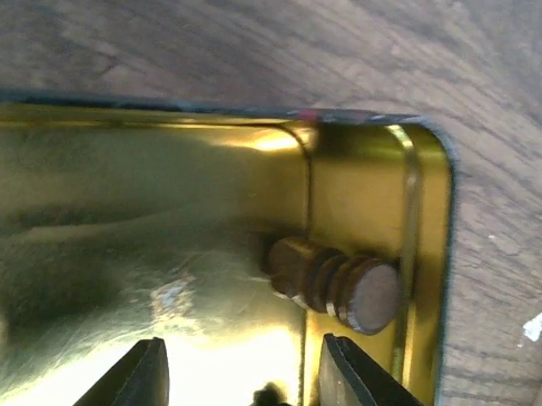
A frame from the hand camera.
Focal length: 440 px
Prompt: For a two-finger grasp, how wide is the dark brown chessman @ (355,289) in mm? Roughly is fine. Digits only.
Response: 15

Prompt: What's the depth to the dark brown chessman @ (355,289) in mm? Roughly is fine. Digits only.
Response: 93

